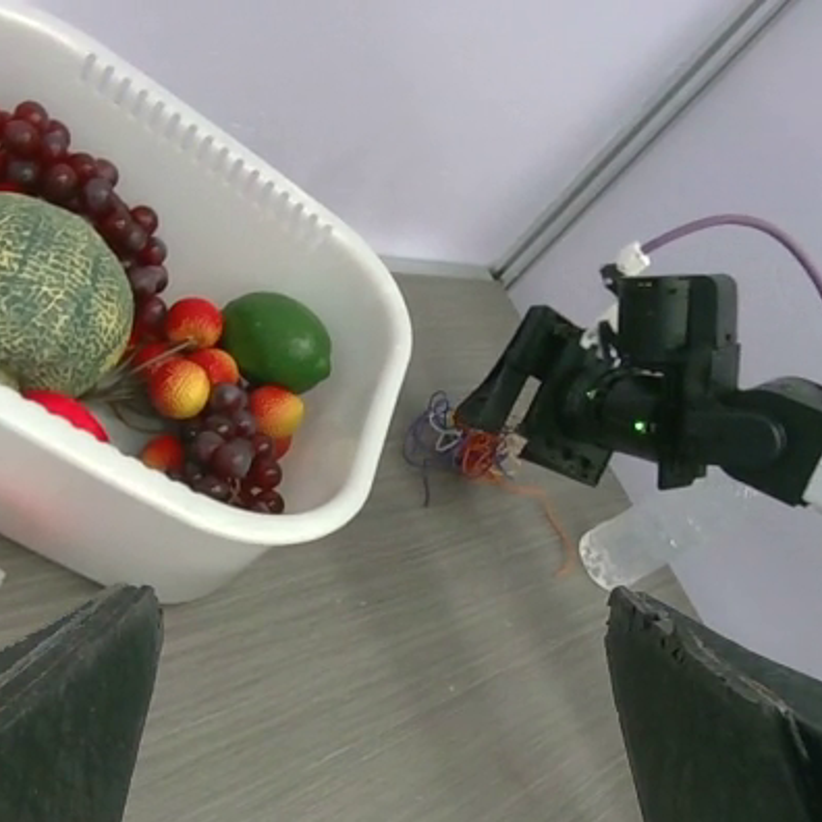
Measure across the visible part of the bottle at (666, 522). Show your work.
True size ≈ 5.7 cm
Edges: (652, 497), (683, 553)
Apparent size = √((683 − 652)² + (553 − 497)²) = 64 px
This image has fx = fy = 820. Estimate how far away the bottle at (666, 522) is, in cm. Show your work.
Distance from the camera = focal length × true size ÷ apparent size = 820 × 5.7 ÷ 64 = 73.0 cm
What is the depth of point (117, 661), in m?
0.125
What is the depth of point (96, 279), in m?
0.448
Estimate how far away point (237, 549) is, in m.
0.429
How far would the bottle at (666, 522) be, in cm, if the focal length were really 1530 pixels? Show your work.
Distance from the camera = focal length × true size ÷ apparent size = 1530 × 5.7 ÷ 64 = 136.3 cm
